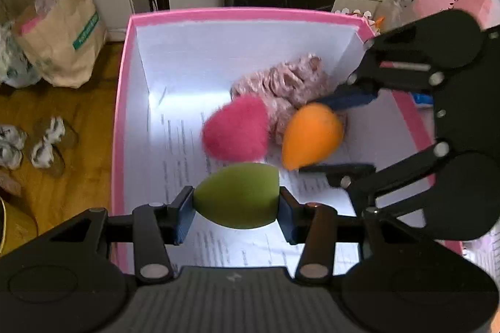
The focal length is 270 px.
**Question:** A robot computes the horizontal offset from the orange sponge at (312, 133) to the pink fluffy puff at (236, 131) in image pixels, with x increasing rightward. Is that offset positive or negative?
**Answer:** negative

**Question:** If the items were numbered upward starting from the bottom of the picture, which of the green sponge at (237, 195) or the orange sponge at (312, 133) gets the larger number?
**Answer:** the orange sponge

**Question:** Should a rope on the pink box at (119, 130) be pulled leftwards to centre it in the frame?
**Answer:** no

